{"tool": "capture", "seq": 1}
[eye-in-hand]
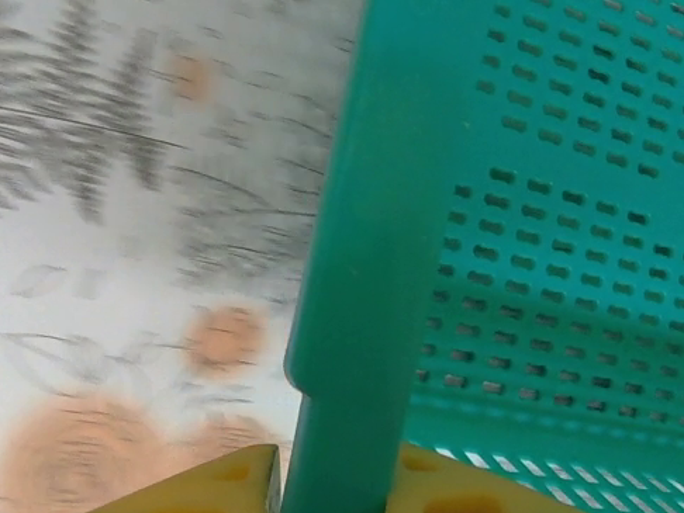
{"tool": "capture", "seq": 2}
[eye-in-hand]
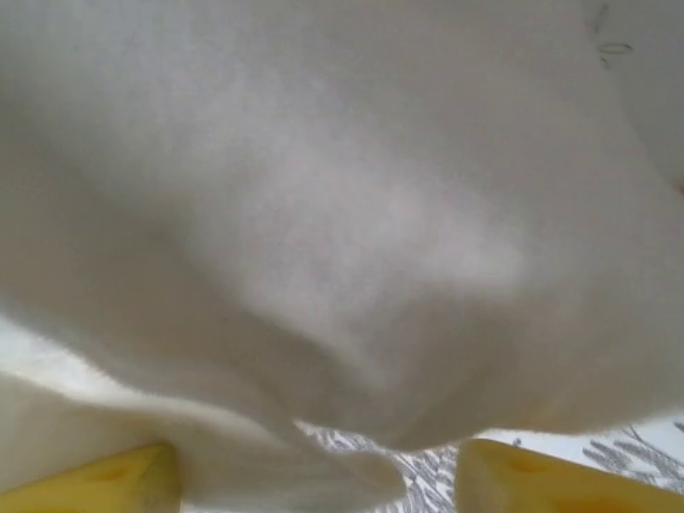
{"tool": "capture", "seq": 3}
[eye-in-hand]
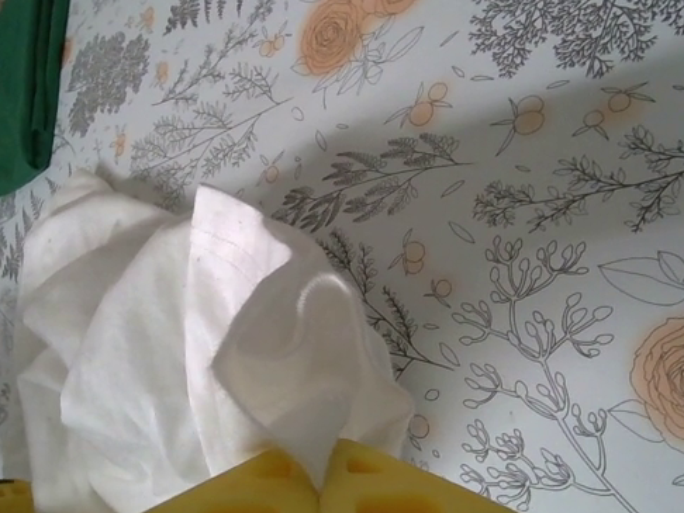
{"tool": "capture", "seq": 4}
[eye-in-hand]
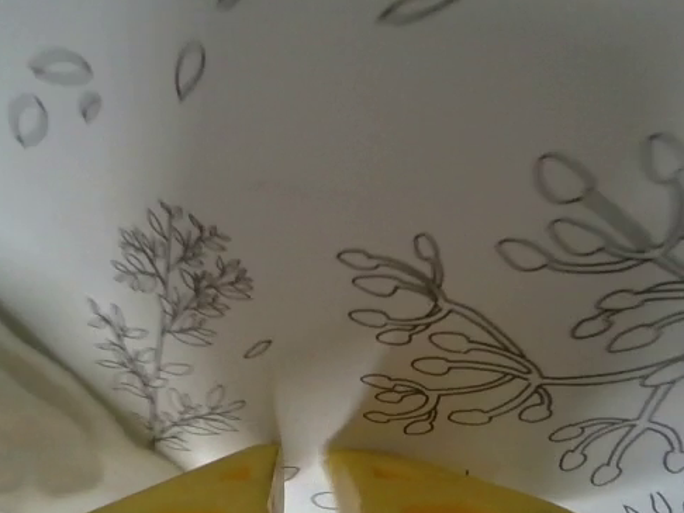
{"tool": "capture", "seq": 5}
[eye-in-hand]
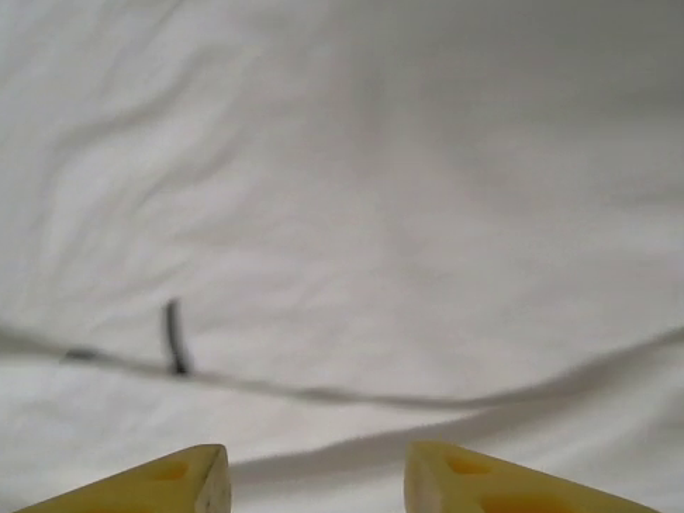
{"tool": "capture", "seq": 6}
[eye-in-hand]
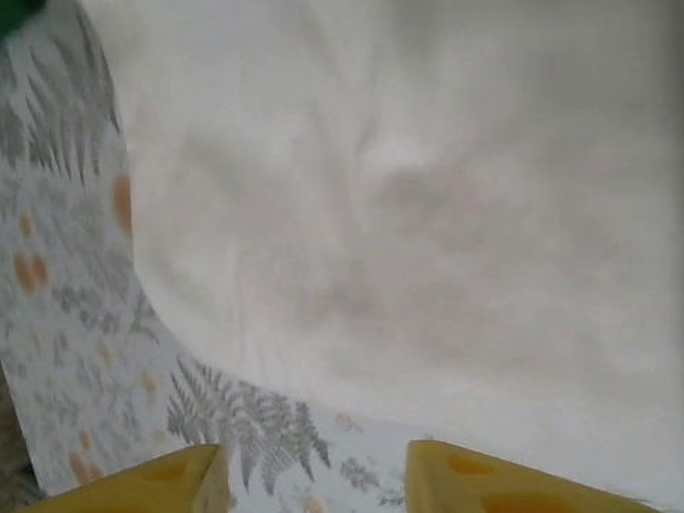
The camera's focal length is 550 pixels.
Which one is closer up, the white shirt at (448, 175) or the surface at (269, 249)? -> white shirt at (448, 175)
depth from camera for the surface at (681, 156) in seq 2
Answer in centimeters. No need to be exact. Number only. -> 16
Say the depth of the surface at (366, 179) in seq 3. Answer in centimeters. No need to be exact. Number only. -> 25
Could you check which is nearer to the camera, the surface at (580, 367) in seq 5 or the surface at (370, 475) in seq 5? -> surface at (580, 367) in seq 5
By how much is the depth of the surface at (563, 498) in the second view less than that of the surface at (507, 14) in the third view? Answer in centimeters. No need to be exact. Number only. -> 15
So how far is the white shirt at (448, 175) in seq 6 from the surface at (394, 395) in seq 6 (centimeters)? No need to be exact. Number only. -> 9
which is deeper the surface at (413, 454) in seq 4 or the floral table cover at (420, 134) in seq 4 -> surface at (413, 454) in seq 4
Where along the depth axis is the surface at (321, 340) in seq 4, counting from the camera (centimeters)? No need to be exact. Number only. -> 7
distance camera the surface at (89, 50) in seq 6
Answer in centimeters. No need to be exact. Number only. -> 32
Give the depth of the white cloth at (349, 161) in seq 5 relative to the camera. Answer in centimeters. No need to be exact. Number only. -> 21
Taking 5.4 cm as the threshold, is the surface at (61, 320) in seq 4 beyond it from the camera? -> yes
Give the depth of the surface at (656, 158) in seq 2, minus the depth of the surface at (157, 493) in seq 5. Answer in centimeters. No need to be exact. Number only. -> 10
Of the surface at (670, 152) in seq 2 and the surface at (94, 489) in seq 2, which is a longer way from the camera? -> surface at (670, 152) in seq 2
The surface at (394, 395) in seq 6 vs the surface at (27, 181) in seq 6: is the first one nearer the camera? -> yes
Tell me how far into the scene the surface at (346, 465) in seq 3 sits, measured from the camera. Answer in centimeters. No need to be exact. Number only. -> 8
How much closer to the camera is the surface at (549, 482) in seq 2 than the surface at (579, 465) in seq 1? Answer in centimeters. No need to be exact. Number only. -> 10
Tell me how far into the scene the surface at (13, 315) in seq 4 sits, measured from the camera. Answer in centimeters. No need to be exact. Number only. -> 8
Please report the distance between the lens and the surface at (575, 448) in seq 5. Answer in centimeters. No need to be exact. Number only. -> 19
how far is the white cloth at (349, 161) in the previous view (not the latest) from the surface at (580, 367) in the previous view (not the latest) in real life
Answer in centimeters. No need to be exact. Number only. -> 11
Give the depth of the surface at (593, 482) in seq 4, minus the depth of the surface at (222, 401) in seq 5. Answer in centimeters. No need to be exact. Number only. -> -16
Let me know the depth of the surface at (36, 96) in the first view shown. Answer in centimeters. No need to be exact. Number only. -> 15
